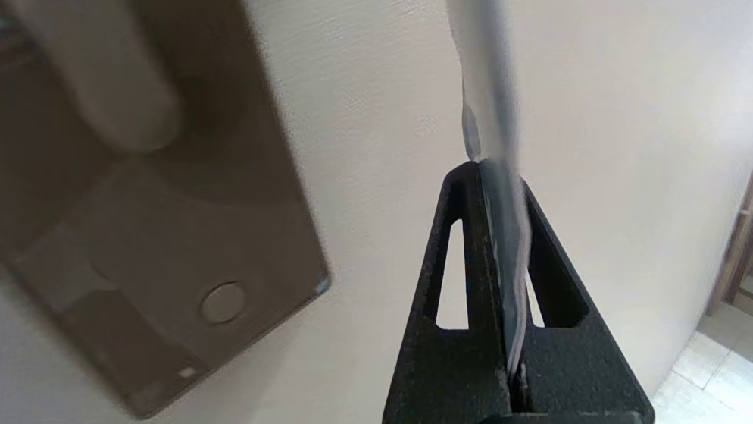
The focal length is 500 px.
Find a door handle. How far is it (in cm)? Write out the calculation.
Location: (92, 56)
Opposite edges: (60, 77), (139, 22)
Span in pixels = sqrt((139 - 60)**2 + (77 - 22)**2) = 96 px
Physical span ~ 2.4 cm
Depth = focal length * physical span / span in pixels = 500 * 2.4 / 96 = 12.5 cm
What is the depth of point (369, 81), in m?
0.23
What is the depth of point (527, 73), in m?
0.31
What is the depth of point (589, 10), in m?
0.34
